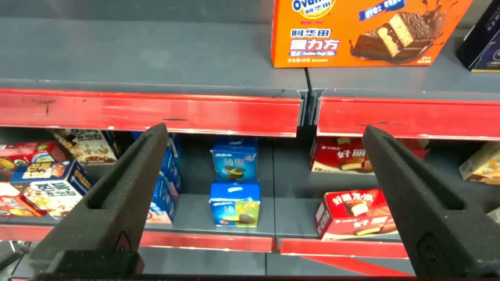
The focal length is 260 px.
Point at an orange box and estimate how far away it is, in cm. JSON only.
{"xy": [361, 33], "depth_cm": 25.7}
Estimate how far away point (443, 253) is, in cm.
7.2
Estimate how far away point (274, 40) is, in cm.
26.5
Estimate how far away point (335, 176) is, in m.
0.676
